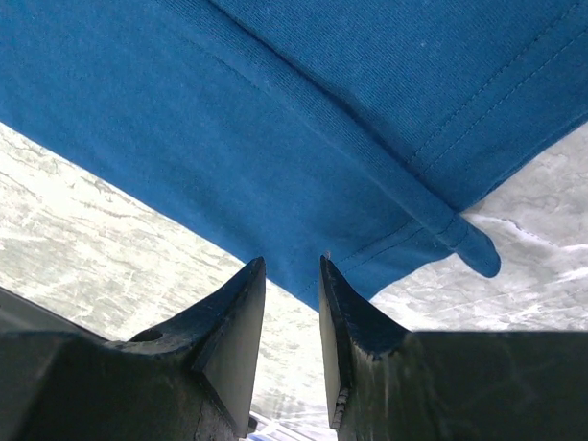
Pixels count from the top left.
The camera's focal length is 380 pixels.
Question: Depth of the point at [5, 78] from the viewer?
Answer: 15.6 cm

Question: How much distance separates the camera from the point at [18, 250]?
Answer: 26.7 cm

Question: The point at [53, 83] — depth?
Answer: 15.3 cm

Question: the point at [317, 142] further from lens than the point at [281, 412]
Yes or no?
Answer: No

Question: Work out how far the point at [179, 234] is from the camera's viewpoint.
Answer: 20.5 cm

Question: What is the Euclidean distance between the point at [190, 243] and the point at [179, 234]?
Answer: 0.8 cm

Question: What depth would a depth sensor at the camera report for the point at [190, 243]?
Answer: 20.8 cm

